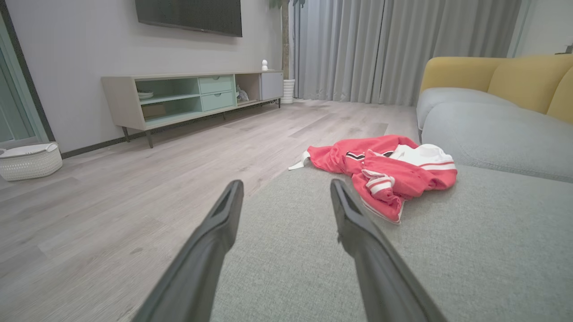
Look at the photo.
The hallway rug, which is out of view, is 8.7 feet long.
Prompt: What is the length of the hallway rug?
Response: The hallway rug is 8.7 feet long.

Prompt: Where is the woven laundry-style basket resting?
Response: The basket is resting on the floor near the left wall.

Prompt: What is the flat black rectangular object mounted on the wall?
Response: A television screen

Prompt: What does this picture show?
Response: A gripper's two dark fingers reach over a grey sofa surface with a crumpled red and white garment on it, in a living room with a low cabinet, a wall-mounted screen and grey curtains.

Prompt: Is point [146, 160] located more distant from the camera compared to the low TV cabinet seen at [187, 95]? Answer in JSON.
Response: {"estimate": false}

